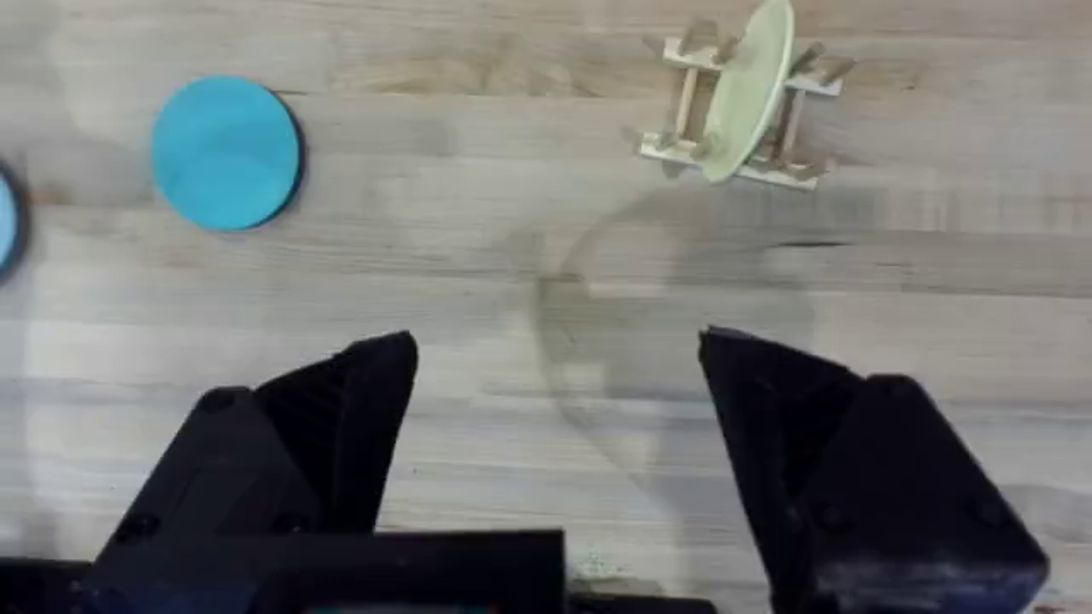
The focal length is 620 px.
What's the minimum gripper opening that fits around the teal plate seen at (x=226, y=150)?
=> I'd estimate 11.9 centimeters.
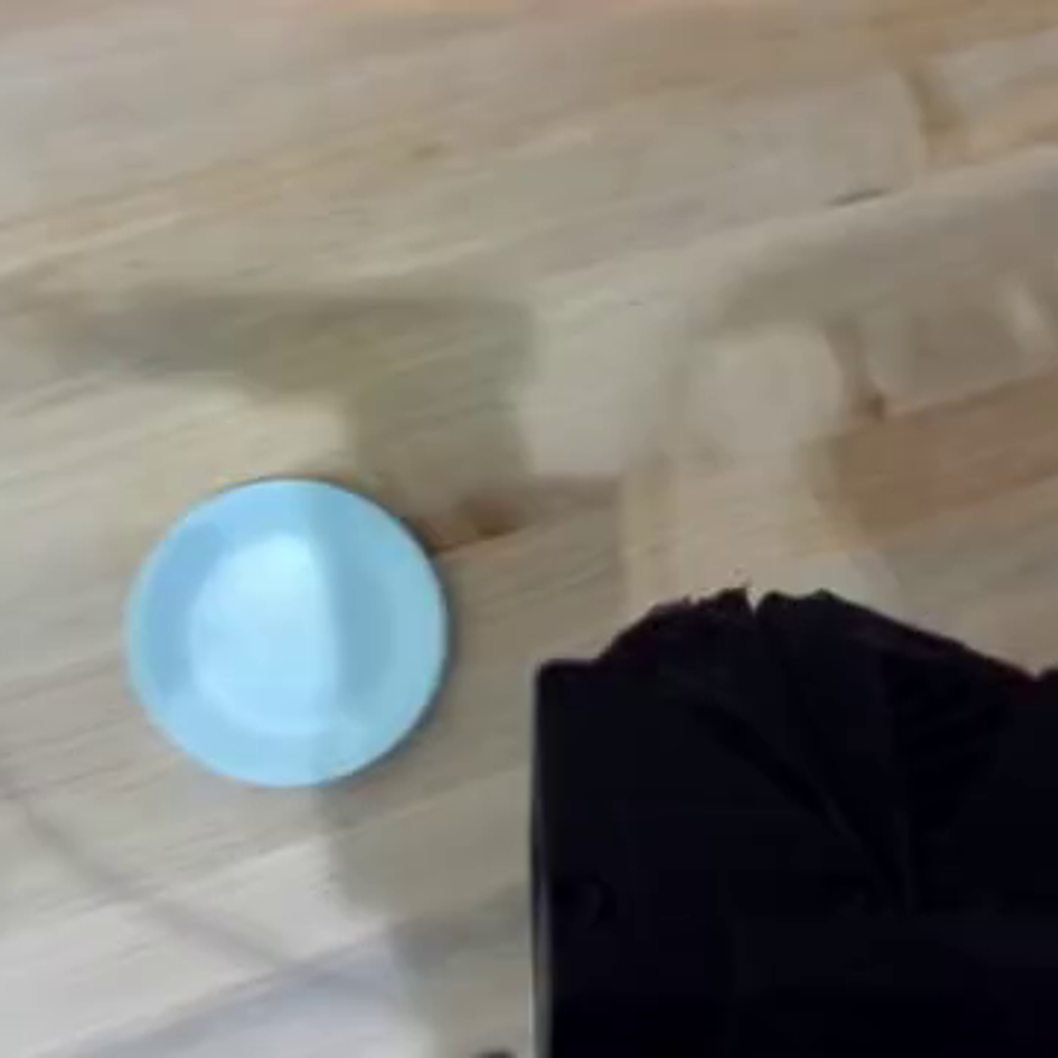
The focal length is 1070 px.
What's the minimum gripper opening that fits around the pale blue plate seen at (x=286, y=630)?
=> I'd estimate 11.8 centimeters.
